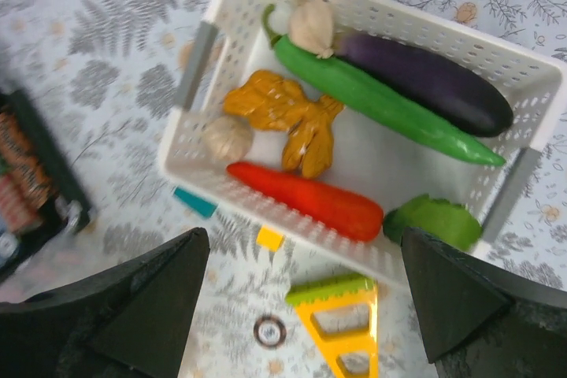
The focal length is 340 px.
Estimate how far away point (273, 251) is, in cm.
39.0
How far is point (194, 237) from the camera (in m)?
0.133
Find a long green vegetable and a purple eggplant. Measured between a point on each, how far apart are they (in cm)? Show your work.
Long green vegetable: at (335, 78), depth ~ 31.9 cm
Purple eggplant: at (442, 86), depth ~ 29.6 cm
Difference in the image plane ~ 9.3 cm
Depth difference = 31.9 - 29.6 = 2.3 cm
Distance = sqrt(difference in the image plane**2 + depth difference**2) = sqrt(9.3**2 + 2.3**2) = 9.6 cm
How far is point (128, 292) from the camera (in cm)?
8.4
